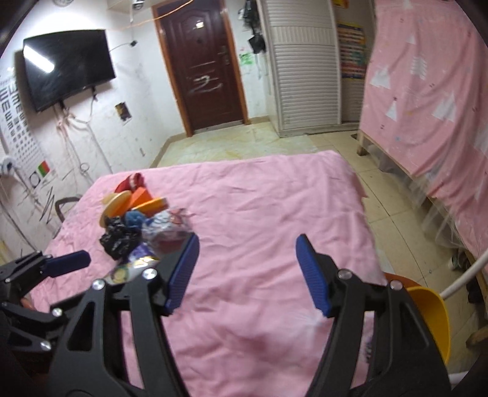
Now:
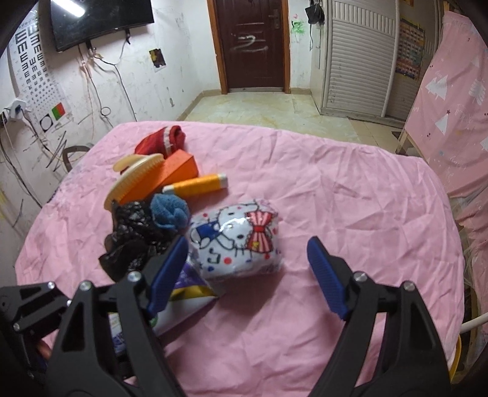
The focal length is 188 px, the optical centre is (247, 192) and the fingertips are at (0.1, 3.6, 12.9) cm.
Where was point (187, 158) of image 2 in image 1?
[143, 190]
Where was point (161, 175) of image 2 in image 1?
[130, 202]
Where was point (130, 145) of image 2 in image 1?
[111, 190]
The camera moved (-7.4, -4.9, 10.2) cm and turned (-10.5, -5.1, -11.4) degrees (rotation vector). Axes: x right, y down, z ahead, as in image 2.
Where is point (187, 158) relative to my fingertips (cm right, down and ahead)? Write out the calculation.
In image 1: (143, 190)
Lens distortion: large, but it mostly cancels out here
Without the rotation = (143, 190) rotated by (10.5, 5.1, 11.4) degrees = (167, 137)
Parallax in y = 137 - 158 = -21 px
Pixels from centre = 137 - 192 = -55 px
Depth = (focal length · move down - pixels from centre · move ahead) / parallax = (188 · (-4.9) - (-55) · 10.2) / (-21) = (-921.2 - (-561)) / (-21) = -360.2 / (-21) = 17.2 cm
Right of the camera ≈ -5.7 cm
Down from the camera ≈ -3.3 cm
From the fingertips = (right, down, depth) - fingertips = (-5.7, -3.3, 17.2) - (0.1, 3.6, 12.9) = (-5.8, -6.9, 4.3) cm
Between the fingers? no
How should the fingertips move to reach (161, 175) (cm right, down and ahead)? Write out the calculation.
In image 1: (130, 202)
Lens distortion: large, but it mostly cancels out here
Without the rotation = (130, 202) rotated by (10.5, 5.1, 11.4) degrees = (154, 147)
Parallax in y = 147 - 175 = -28 px
Pixels from centre = 147 - 192 = -45 px
Depth = (focal length · move down - pixels from centre · move ahead) / parallax = (188 · (-4.9) - (-45) · 10.2) / (-28) = (-921.2 - (-459)) / (-28) = -462.2 / (-28) = 16.5 cm
Right of the camera ≈ -8.1 cm
Down from the camera ≈ -1.6 cm
From the fingertips = (right, down, depth) - fingertips = (-8.1, -1.6, 16.5) - (0.1, 3.6, 12.9) = (-8.2, -5.2, 3.6) cm
Between the fingers? no
